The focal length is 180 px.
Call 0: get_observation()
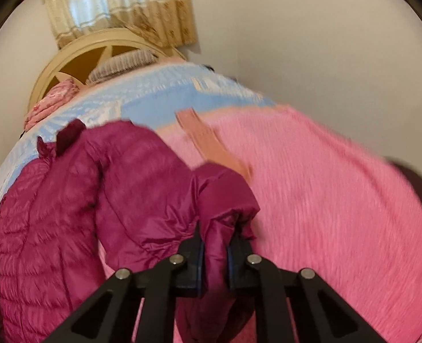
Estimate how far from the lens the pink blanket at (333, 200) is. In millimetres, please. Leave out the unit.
184

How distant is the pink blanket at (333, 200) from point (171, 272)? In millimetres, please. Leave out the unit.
210

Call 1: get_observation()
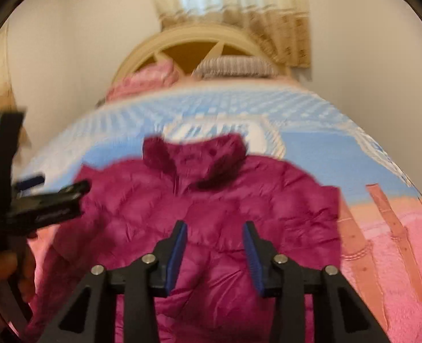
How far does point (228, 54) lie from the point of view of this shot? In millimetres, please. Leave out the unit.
1323

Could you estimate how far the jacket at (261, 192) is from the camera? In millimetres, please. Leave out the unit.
228

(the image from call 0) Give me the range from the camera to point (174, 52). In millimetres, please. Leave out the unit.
1452

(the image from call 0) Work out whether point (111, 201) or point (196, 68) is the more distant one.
point (196, 68)

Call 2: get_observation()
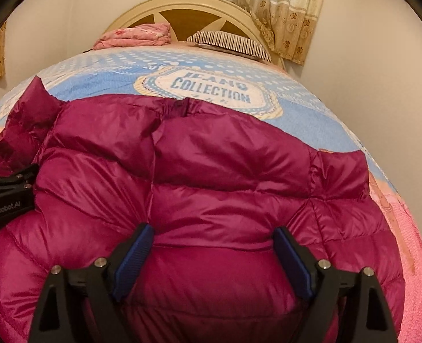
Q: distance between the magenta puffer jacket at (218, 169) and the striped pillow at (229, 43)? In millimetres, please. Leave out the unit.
1338

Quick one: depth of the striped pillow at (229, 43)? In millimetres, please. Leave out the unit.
1044

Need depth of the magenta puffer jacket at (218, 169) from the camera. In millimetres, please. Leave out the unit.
115

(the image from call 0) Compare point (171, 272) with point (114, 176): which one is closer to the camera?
point (171, 272)

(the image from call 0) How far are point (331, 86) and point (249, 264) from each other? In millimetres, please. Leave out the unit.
1174

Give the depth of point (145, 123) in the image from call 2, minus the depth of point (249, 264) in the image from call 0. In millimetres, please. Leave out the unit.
48

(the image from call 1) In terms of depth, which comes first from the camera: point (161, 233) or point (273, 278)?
point (273, 278)

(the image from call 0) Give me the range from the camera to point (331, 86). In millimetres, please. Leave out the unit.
799

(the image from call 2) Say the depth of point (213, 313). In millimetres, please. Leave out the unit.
62

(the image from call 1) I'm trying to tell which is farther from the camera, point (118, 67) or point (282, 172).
point (118, 67)

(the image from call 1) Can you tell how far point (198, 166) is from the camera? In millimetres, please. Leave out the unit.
308

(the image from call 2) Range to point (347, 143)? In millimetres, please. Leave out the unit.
346

